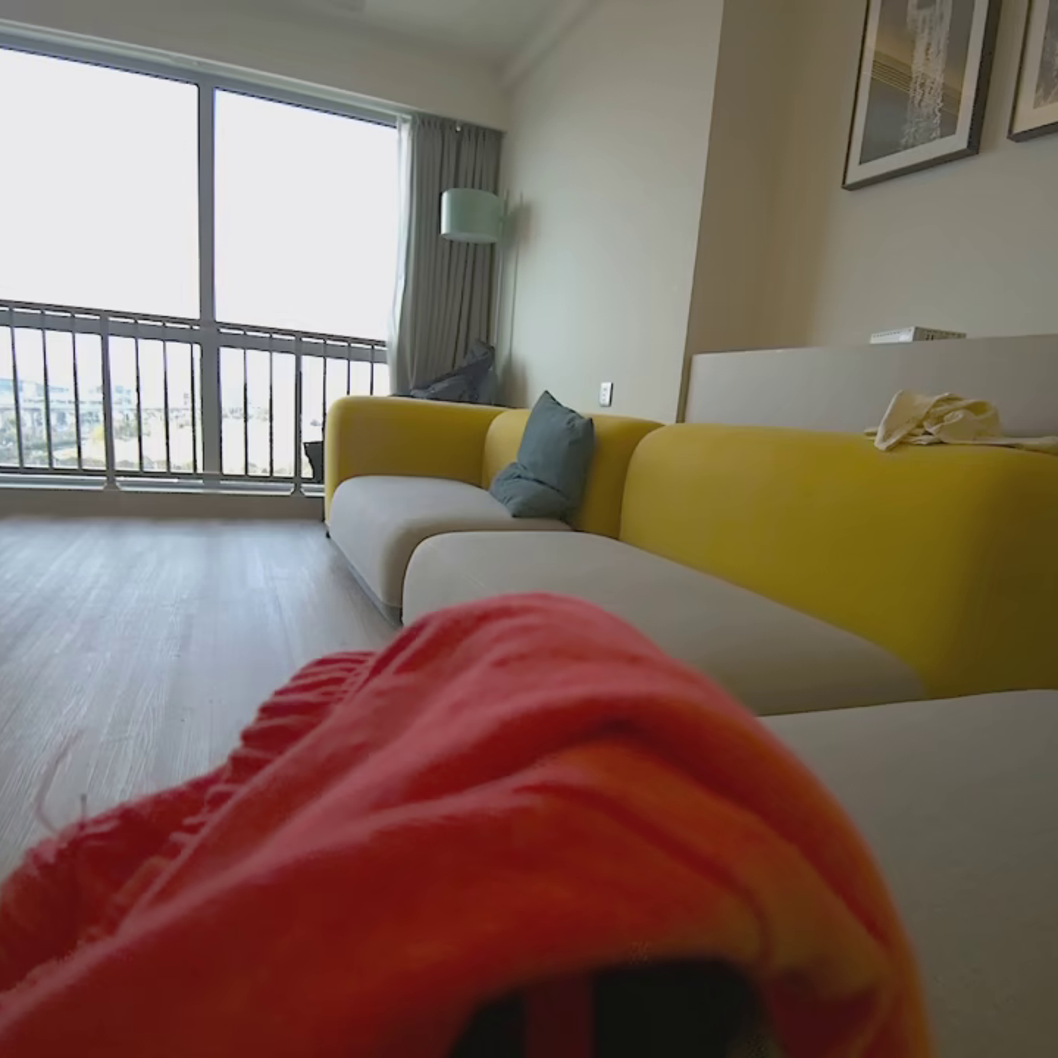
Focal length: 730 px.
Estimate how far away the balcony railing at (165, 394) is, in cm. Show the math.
Real size: about 75.9 cm
Edge pixels: (157, 483), (173, 317)
Size in the image = sqrt((173 - 157)^2 + (483 - 317)^2) = 167 px
Distance from the camera = focal length * real size / size in the image = 730 * 75.9 / 167 = 331.8 cm
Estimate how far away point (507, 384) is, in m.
3.41
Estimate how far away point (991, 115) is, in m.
1.56
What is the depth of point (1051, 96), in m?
1.43
